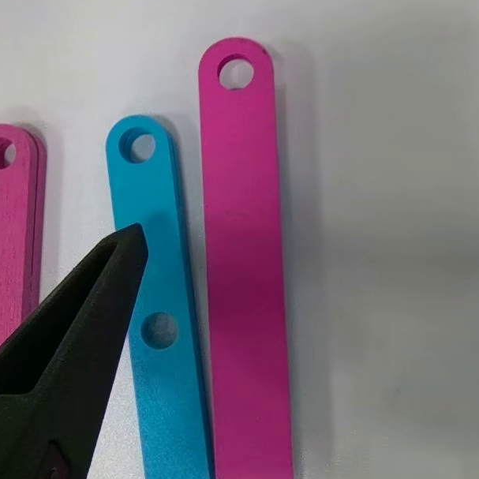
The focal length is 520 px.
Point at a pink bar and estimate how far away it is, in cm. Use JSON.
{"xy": [252, 436], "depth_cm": 13.1}
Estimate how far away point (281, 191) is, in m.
0.144
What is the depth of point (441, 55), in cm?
14.3
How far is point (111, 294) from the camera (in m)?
0.102
